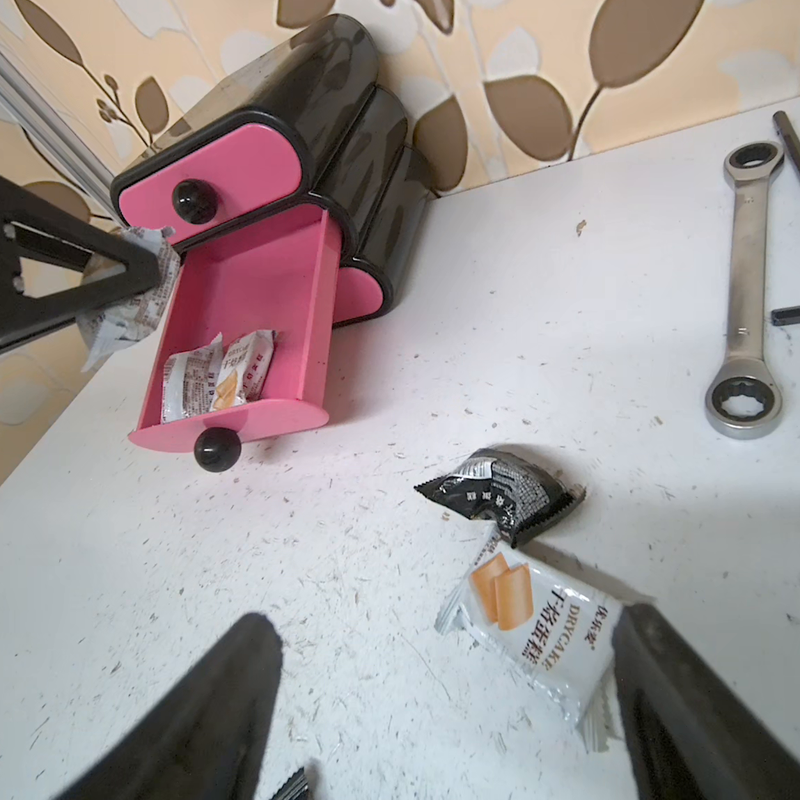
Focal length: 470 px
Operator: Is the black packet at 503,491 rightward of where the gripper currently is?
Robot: yes
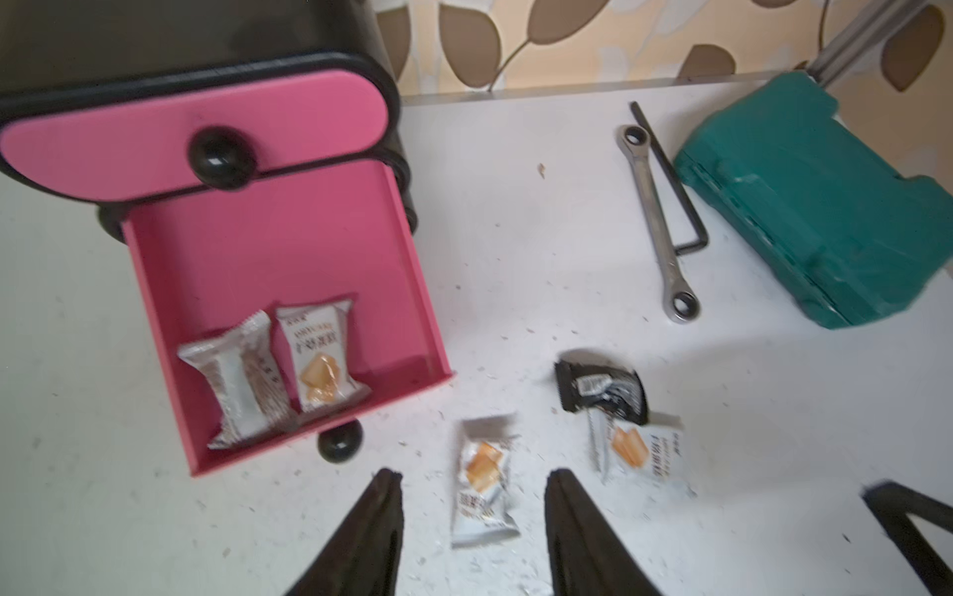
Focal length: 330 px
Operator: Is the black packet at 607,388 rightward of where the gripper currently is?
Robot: yes
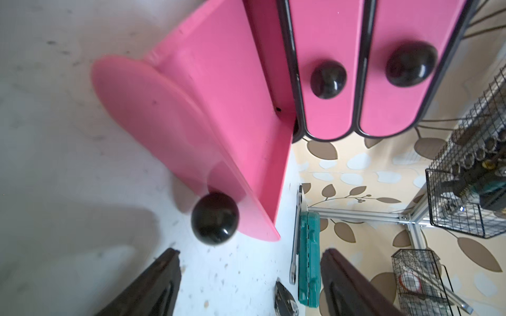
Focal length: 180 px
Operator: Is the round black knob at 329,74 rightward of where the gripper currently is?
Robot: yes
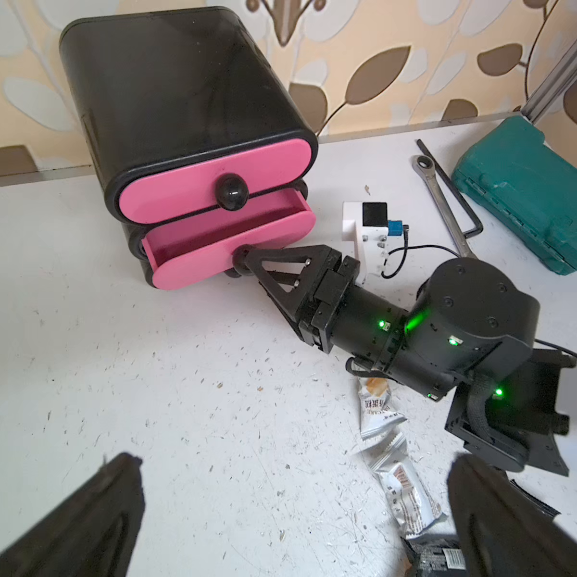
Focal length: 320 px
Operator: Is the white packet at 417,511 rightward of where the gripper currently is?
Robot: yes
